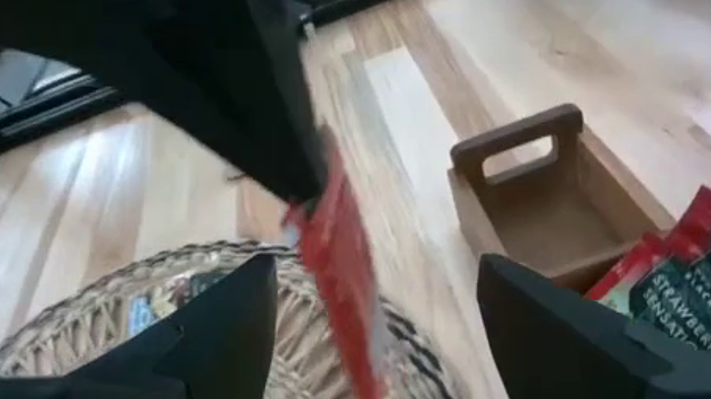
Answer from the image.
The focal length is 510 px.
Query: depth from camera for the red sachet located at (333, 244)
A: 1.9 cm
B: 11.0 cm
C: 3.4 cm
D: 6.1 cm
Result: B: 11.0 cm
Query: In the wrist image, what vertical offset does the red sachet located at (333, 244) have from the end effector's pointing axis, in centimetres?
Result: 0.5 cm up.
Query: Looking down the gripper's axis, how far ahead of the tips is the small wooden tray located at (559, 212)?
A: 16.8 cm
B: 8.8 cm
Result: A: 16.8 cm
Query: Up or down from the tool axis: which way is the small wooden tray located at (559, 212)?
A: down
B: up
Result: A: down
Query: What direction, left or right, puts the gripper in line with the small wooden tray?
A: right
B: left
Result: A: right
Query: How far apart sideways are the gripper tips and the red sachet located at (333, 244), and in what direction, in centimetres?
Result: 1.0 cm to the left.
